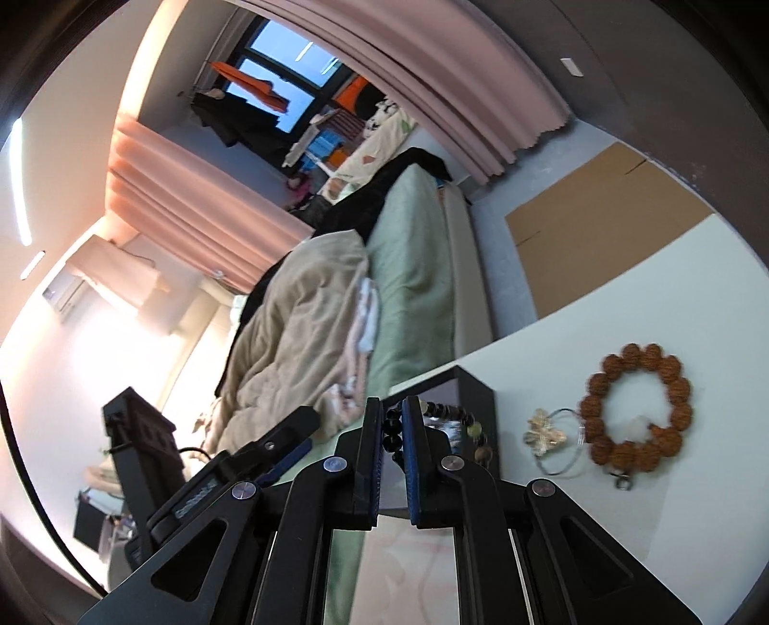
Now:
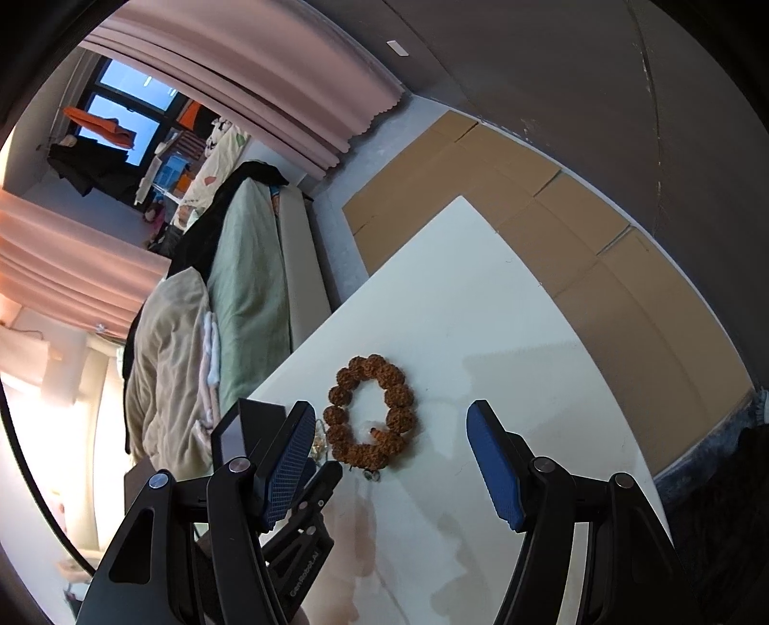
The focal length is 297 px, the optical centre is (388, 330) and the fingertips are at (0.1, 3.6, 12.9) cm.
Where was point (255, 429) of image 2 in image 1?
[471, 403]
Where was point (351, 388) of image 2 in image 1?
[612, 379]
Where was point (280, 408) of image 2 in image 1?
[491, 391]
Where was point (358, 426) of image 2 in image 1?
[617, 423]
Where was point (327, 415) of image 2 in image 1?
[588, 404]
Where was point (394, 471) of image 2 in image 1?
[654, 477]
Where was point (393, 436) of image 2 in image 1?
[677, 434]
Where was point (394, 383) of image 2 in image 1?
[679, 377]
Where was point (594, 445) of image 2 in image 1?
out of view
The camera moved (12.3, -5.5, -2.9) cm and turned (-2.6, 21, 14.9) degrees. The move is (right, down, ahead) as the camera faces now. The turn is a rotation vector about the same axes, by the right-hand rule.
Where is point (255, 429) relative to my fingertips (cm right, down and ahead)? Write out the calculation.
In image 1: (471, 403)
Lens distortion: too large to triangulate
Estimated depth ≈ 25.4 cm
Right of the camera ≈ -12.8 cm
Down from the camera ≈ 9.5 cm
Offset = (right, down, depth) - fingertips = (-12.8, 9.5, 25.4) - (0.1, 3.6, 12.9) = (-12.9, 5.9, 12.5) cm
Would the fingertips close on that exact spot? no
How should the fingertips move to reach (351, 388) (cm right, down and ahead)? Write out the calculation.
In image 1: (612, 379)
Lens distortion: too large to triangulate
Estimated depth ≈ 23.5 cm
Right of the camera = (x - centre x) × depth / focal length = (351 - 388) × 23.5 / 297 = -2.9 cm
Down from the camera = (y - centre y) × depth / focal length = (388 - 330) × 23.5 / 297 = 4.6 cm
Offset = (right, down, depth) - fingertips = (-2.9, 4.6, 23.5) - (0.1, 3.6, 12.9) = (-3.0, 1.0, 10.6) cm
Would the fingertips close on that exact spot? no
